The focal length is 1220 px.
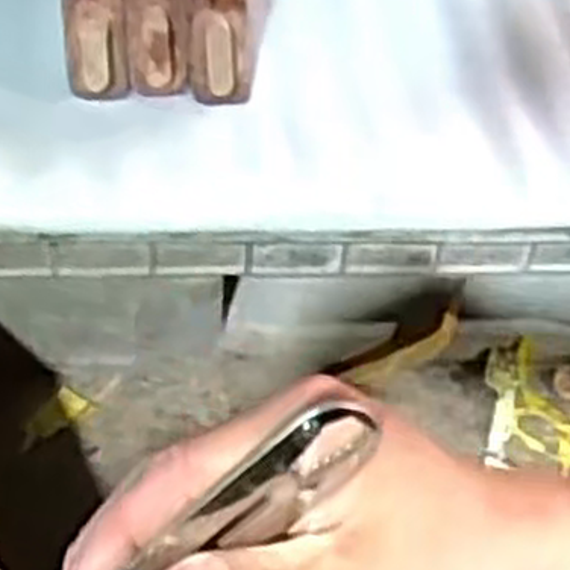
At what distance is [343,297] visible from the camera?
88.7 cm

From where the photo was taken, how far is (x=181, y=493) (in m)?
0.327

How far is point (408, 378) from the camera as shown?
0.889m

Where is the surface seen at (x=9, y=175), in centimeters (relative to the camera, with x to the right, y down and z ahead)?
(-17.2, -6.9, 76.0)

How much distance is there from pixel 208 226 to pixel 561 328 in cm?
30.1

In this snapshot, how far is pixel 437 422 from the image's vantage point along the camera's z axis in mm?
878

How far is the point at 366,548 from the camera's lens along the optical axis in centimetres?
32.5

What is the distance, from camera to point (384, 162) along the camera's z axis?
813 millimetres

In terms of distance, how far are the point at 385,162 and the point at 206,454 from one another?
508 millimetres

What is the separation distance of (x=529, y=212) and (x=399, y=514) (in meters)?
0.465

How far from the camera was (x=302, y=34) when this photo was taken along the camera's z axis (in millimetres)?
887

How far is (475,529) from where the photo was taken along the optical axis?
333 millimetres

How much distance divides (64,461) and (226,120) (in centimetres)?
25.9

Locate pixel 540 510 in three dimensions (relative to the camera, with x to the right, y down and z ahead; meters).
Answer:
(0.071, 0.062, 0.342)

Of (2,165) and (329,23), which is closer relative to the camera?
(2,165)

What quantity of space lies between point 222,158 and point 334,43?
14.9 cm

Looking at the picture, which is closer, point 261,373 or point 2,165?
point 2,165

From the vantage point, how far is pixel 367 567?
322 mm

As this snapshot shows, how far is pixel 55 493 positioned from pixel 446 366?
0.962 ft

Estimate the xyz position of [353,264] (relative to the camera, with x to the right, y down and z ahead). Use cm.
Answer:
(4.4, -1.3, 78.3)
